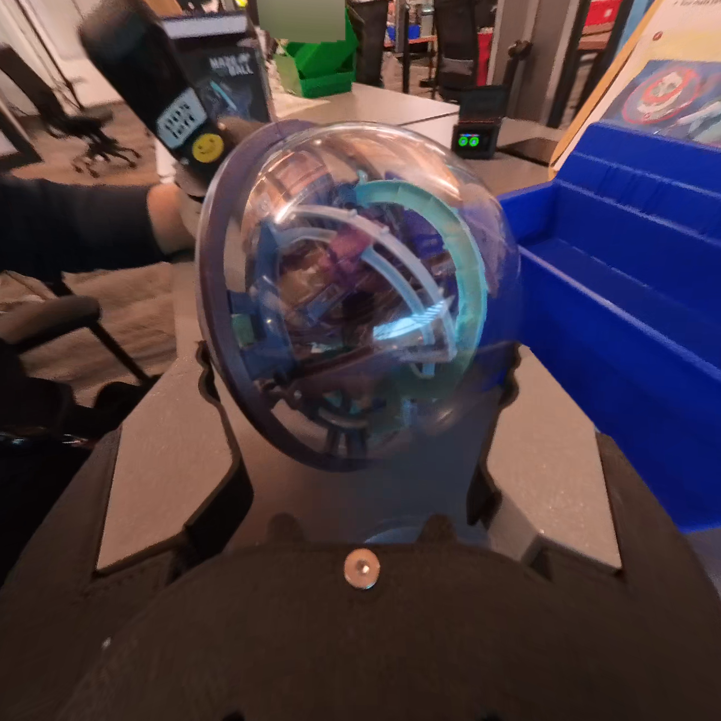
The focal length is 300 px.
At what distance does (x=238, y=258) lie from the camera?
0.102 metres

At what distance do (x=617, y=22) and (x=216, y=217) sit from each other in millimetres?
780

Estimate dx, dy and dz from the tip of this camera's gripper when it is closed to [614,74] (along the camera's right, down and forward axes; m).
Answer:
(0.256, -0.273, 0.151)

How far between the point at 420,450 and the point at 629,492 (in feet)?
0.431

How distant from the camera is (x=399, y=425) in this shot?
0.114 metres

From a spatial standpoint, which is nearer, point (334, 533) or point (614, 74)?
point (334, 533)

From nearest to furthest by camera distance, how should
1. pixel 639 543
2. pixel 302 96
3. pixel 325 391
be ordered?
pixel 639 543 → pixel 325 391 → pixel 302 96

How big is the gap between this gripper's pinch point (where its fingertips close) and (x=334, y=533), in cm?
11.0

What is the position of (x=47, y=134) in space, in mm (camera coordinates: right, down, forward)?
(-4596, -3307, 4437)

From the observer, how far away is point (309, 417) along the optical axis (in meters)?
0.108

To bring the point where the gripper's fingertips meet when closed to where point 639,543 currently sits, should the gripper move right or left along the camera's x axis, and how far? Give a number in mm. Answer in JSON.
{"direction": "right", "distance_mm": 53}

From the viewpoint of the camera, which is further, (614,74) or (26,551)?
(614,74)

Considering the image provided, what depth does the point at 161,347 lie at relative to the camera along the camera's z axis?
4.523 feet

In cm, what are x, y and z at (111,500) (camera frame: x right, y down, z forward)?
(-5.2, 2.9, 6.3)

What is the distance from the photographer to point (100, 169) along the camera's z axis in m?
3.422

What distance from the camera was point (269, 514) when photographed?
6.88 inches

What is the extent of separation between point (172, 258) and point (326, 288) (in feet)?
1.228

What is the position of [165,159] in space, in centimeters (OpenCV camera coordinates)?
(-45.3, -46.7, 70.2)

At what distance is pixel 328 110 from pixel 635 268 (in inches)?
37.57

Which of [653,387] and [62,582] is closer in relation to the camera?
[62,582]

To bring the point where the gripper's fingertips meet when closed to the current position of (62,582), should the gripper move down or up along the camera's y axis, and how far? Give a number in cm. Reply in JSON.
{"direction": "down", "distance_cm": 5.2}

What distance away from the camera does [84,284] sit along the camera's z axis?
178.9 centimetres

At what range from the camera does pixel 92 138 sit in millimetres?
3289

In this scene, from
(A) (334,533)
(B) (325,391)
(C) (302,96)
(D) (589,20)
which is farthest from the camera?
(D) (589,20)

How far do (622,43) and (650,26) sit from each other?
34.3 centimetres

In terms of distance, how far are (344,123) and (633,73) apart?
0.362 metres

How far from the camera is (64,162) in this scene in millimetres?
3582
